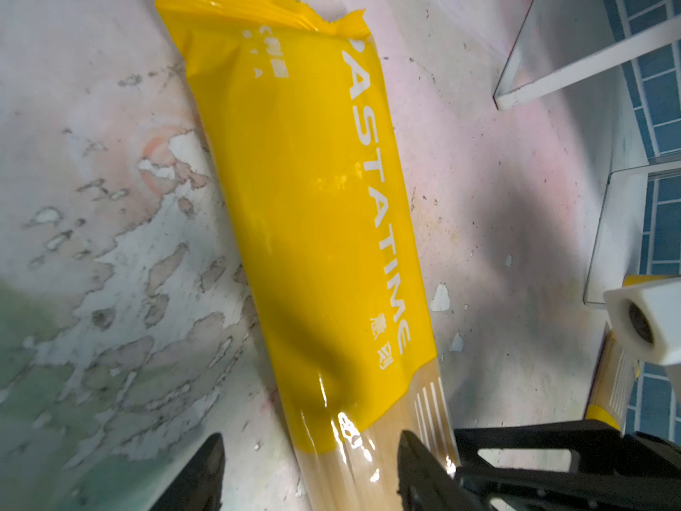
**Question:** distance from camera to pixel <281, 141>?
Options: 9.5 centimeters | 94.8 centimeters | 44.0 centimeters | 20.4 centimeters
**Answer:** 9.5 centimeters

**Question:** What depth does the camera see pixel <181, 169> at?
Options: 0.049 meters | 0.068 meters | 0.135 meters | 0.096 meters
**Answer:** 0.096 meters

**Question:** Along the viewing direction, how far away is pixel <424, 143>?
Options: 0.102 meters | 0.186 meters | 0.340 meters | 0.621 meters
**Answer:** 0.186 meters

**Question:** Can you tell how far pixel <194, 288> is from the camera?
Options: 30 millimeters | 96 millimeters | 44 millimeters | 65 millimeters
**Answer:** 96 millimeters

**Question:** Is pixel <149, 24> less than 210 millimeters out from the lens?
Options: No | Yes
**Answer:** Yes

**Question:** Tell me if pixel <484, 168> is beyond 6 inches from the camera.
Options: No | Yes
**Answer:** Yes

